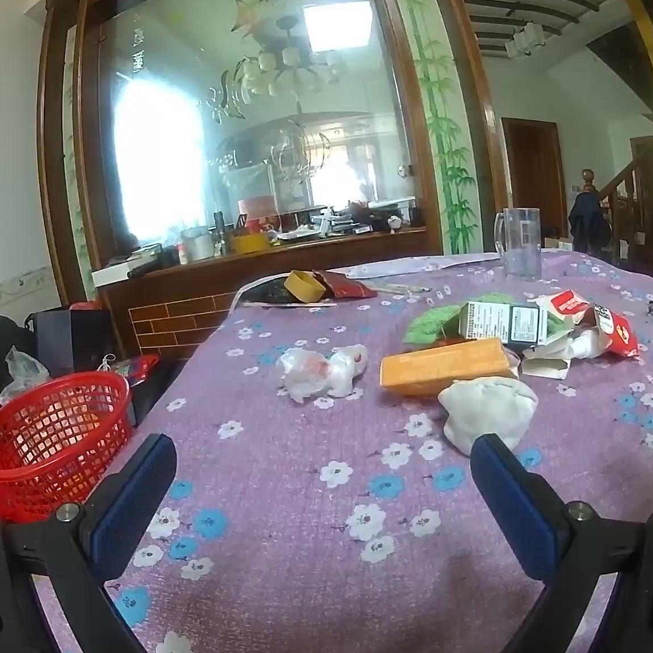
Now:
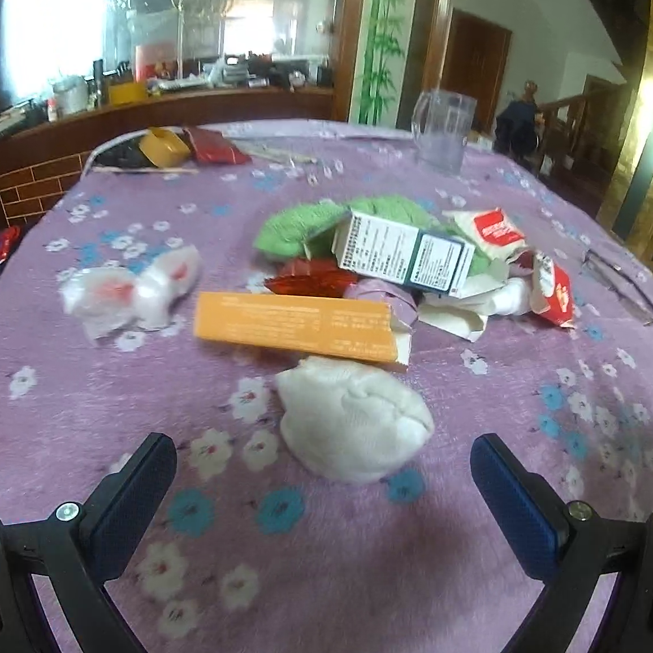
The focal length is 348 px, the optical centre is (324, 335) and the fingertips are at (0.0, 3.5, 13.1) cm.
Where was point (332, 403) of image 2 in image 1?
[476, 393]
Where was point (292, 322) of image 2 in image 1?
[445, 361]
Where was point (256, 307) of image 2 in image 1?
[422, 358]
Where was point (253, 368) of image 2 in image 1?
[418, 410]
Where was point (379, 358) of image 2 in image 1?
[499, 370]
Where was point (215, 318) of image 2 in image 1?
[395, 371]
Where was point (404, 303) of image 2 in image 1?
[511, 354]
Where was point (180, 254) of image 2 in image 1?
[354, 348]
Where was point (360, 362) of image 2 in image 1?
[488, 376]
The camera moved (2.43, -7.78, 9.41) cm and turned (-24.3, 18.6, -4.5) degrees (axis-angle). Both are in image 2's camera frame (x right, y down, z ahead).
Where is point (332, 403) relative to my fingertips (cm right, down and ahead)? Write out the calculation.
Match in image 1: (476, 393)
Lens distortion: small
Corrected for the turn = (476, 393) rotated by (24.3, -18.6, 4.5) degrees = (355, 250)
Parallax in y = 250 - 403 = -153 px
Pixels from centre = 250 - 335 = -85 px
Depth = (focal length * move down - pixels from centre * move ahead) / parallax = (348 * (-7.78) - (-85) * 9.41) / (-153) = (-2707.44 - (-799.85)) / (-153) = -1907.59 / (-153) = 12.5 cm
Right of the camera = (x - centre x) * depth / focal length = (332 - 324) * 12.5 / 348 = 0.3 cm
Down from the camera = (y - centre y) * depth / focal length = (403 - 335) * 12.5 / 348 = 2.4 cm
From the fingertips = (right, down, depth) - fingertips = (0.3, 2.4, 12.5) - (0.0, 3.5, 13.1) = (0.3, -1.1, -0.6) cm
Is that point where the fingertips would close? maybe
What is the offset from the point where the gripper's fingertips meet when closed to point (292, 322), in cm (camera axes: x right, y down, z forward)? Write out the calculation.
Match in image 1: (445, 361)
Lens distortion: small
Corrected for the turn = (445, 361) rotated by (24.3, -18.6, 4.5) degrees = (333, 215)
Parallax in y = 215 - 322 = -107 px
Pixels from centre = 215 - 335 = -120 px
Depth = (focal length * move down - pixels from centre * move ahead) / parallax = (348 * (-7.78) - (-120) * 9.41) / (-107) = (-2707.44 - (-1129.2)) / (-107) = -1578.24 / (-107) = 14.7 cm
Right of the camera = (x - centre x) * depth / focal length = (292 - 324) * 14.7 / 348 = -1.4 cm
Down from the camera = (y - centre y) * depth / focal length = (322 - 335) * 14.7 / 348 = -0.5 cm
From the fingertips = (right, down, depth) - fingertips = (-1.4, -0.5, 14.7) - (0.0, 3.5, 13.1) = (-1.4, -4.0, 1.6) cm
Is that point where the fingertips would close? no
